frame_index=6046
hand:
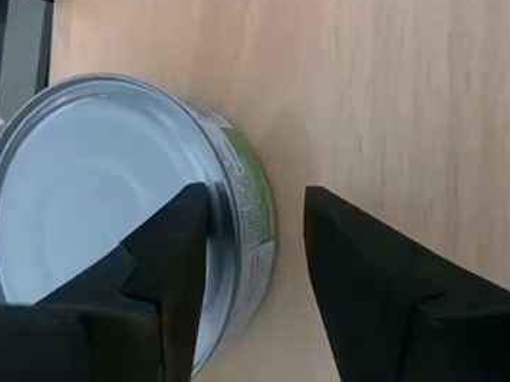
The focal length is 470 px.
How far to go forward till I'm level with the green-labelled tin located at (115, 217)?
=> 0.7 cm
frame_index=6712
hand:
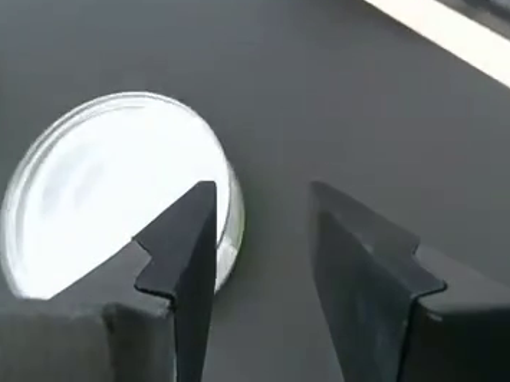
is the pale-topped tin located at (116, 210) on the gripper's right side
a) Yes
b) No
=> b)
